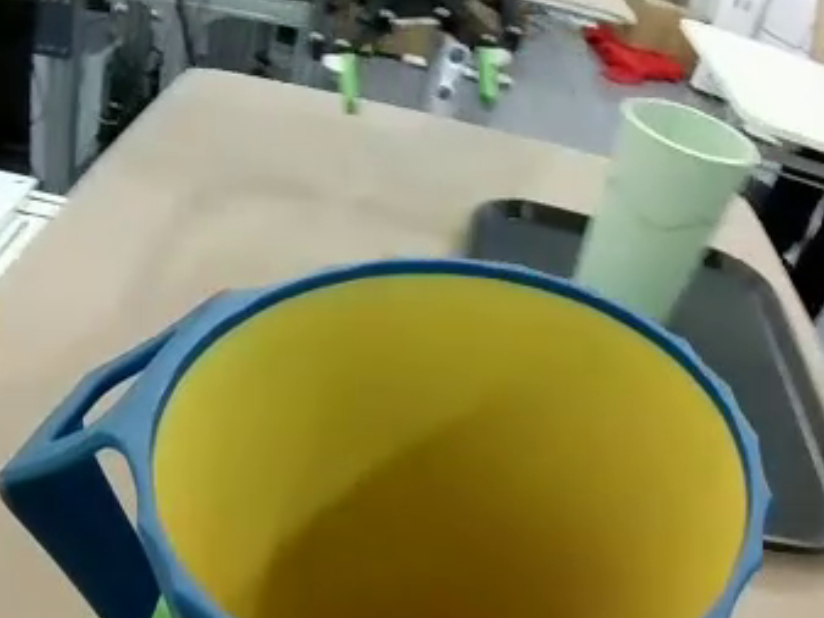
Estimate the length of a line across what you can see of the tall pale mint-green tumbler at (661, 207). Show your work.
Actual size: about 7.3 cm
Edge pixels: (608, 181), (713, 233)
Size in the image = sqrt((713 - 608)^2 + (233 - 181)^2) = 117 px
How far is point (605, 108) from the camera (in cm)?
336.7
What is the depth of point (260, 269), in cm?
58.5
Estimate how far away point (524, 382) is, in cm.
13.3
